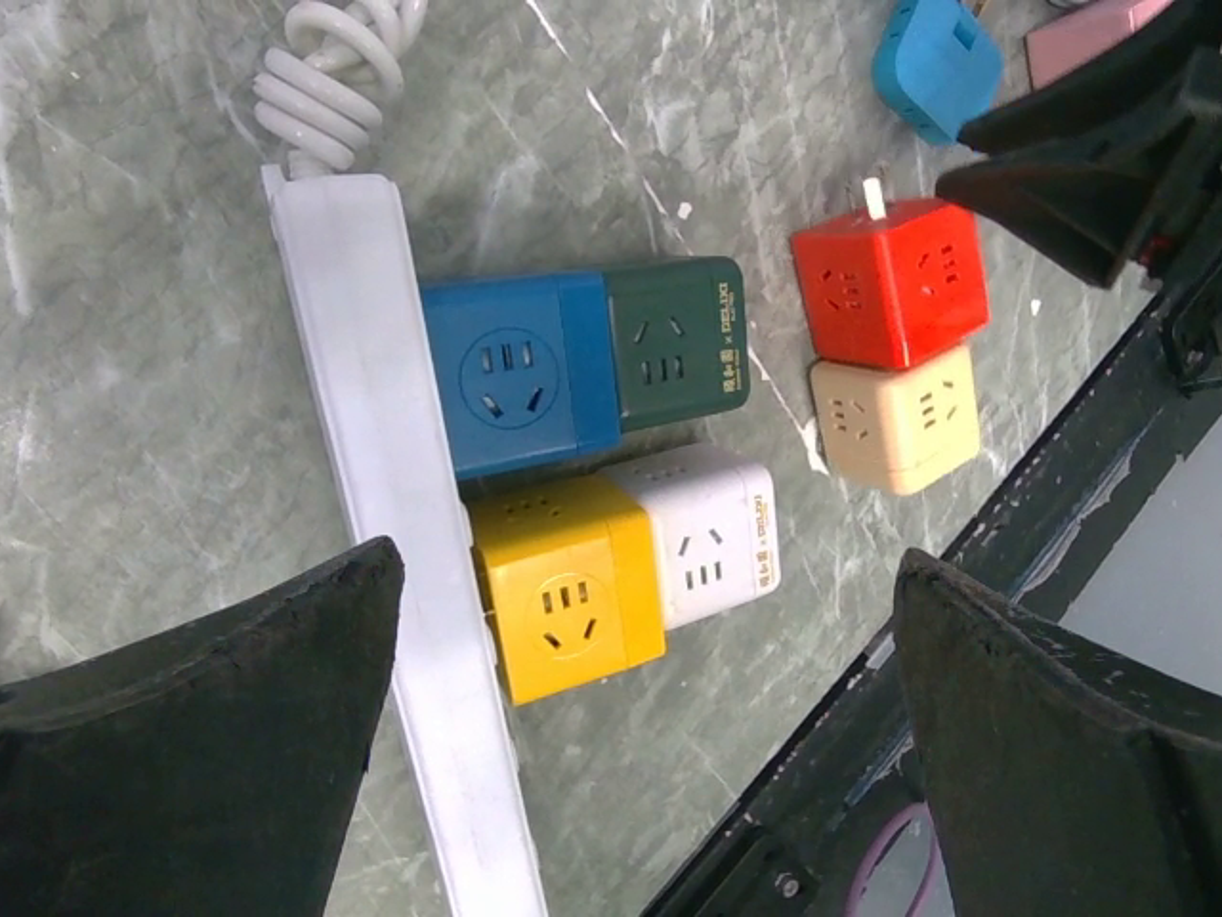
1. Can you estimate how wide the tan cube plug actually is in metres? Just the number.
0.072
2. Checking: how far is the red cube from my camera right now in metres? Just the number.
0.335
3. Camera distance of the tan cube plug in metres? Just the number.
0.364
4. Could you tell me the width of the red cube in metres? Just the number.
0.079
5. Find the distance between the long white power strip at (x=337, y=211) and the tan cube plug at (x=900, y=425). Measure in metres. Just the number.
0.246
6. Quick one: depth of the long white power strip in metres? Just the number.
0.205
